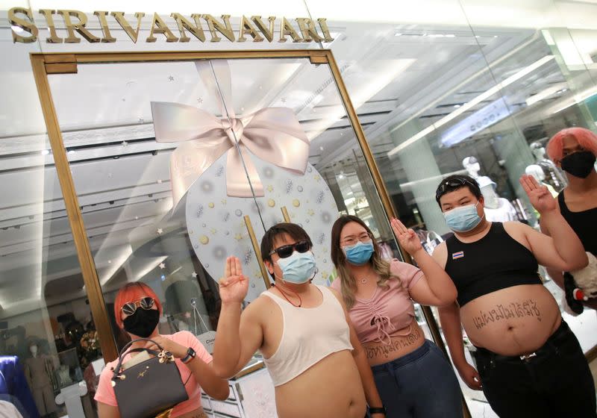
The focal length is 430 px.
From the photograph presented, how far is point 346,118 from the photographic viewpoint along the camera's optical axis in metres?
3.37

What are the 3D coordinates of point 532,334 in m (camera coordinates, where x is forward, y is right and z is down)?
(1.87, 1.01, 0.54)

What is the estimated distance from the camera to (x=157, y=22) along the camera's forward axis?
2857 mm

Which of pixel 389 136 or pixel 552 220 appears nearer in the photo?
pixel 552 220

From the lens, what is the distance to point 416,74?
4215 millimetres

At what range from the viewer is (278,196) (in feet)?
9.60

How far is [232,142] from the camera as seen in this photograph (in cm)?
291

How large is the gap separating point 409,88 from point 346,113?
112 cm

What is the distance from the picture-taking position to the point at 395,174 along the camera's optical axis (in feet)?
11.7

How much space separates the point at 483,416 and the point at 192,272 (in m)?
2.16

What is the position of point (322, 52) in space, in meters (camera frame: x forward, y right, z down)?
(3.43, 0.19, -1.24)

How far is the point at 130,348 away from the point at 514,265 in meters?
1.70

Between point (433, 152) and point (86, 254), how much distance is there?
10.7ft

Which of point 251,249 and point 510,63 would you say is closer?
point 251,249

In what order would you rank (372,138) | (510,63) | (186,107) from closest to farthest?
(186,107) < (372,138) < (510,63)

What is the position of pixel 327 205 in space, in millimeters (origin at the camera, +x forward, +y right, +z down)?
(3062, 208, -24)

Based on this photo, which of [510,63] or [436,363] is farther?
[510,63]

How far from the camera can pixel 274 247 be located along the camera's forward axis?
1829 millimetres

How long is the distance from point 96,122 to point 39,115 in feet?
0.99

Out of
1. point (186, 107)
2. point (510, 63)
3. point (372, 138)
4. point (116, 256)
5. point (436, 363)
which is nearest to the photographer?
point (436, 363)

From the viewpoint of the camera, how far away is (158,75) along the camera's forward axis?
2822 mm

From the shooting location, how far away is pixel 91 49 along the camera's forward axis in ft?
8.78

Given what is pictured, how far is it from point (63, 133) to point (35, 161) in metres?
0.22
